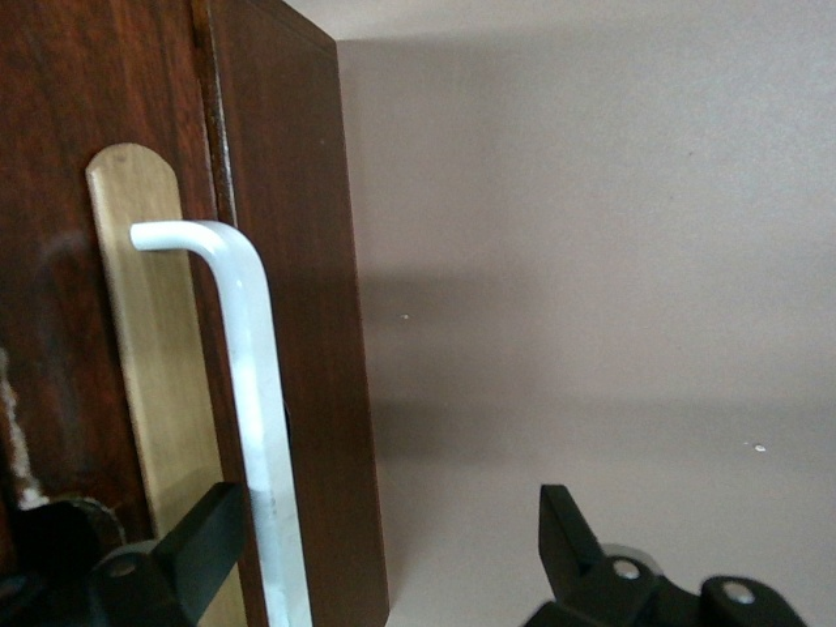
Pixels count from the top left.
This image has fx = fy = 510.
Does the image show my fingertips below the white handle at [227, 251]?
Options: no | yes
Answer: yes
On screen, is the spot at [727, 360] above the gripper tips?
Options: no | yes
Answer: yes
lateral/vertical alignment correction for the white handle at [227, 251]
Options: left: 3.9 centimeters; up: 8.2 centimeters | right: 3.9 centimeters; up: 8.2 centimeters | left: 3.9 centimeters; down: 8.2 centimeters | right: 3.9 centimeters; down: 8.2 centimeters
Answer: left: 3.9 centimeters; up: 8.2 centimeters
